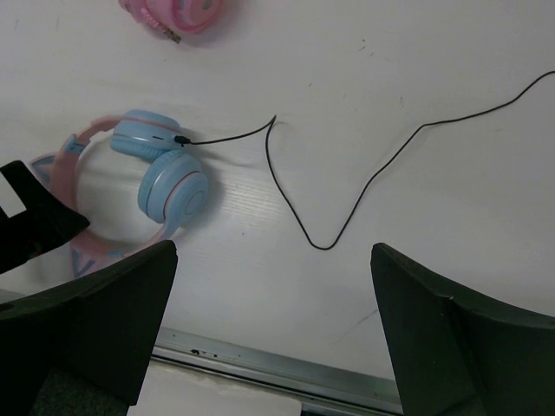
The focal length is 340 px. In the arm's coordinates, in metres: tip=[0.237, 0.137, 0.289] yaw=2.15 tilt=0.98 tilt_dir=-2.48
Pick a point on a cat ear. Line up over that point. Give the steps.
Cat ear: at (41, 166)
Where the gripper would land: (309, 244)
Offset right in the image ≈ -0.352 m
Offset up in the image ≈ 0.100 m
Image right, in the arm's axes = (cos(yaw), sin(yaw)) = (cos(2.15), sin(2.15)) = (-0.547, 0.837)
Image up, in the arm's axes = (-sin(yaw), cos(yaw)) = (-0.837, -0.547)
Move = offset right * image right + offset up * image up = -0.352 * (-0.547, 0.837) + 0.100 * (-0.837, -0.547) = (0.109, -0.349) m
Goal = tip + move = (0.237, 0.137) + (0.109, -0.349) = (0.346, -0.212) m
Length of the move = sqrt(0.109^2 + (-0.349)^2) = 0.366 m
Lined up already (within 0.02 m)? 0.366 >= 0.02, so no
